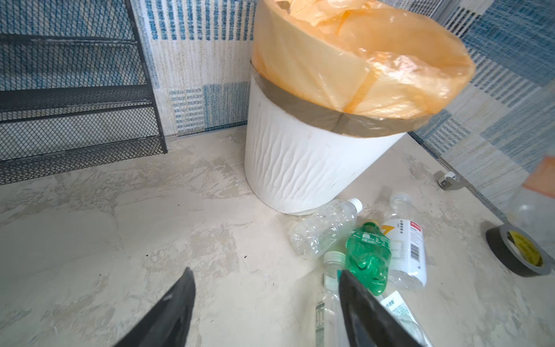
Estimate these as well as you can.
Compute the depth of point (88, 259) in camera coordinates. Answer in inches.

11.4 in

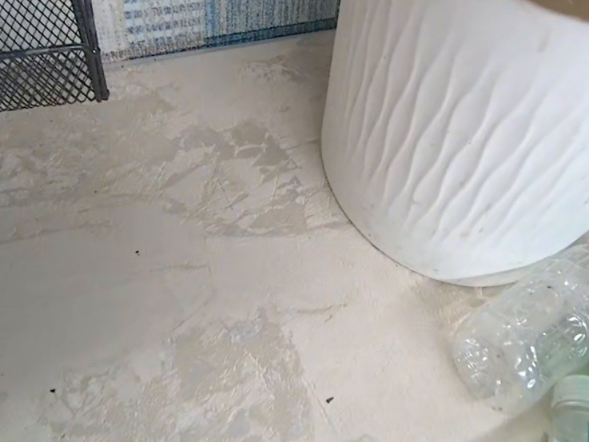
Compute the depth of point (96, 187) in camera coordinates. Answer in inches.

15.3 in

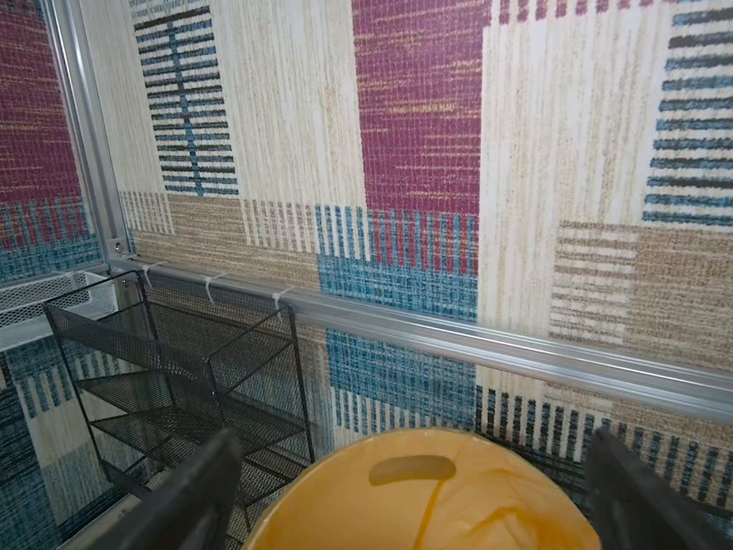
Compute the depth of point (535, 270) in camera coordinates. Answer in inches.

13.5 in

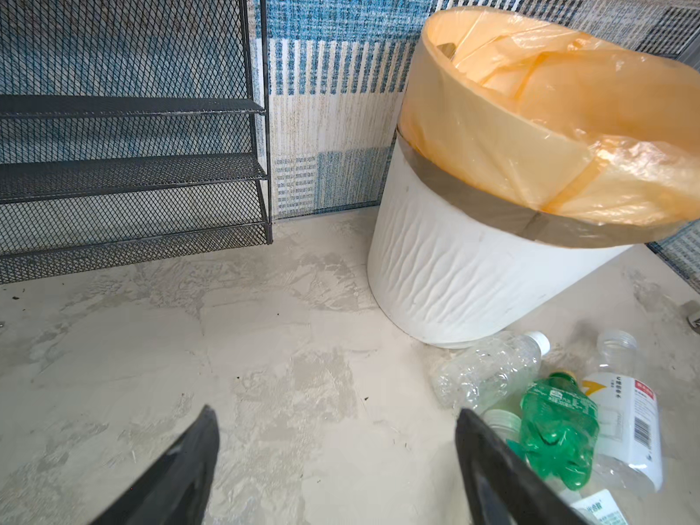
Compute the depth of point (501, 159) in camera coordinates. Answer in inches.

7.8 in

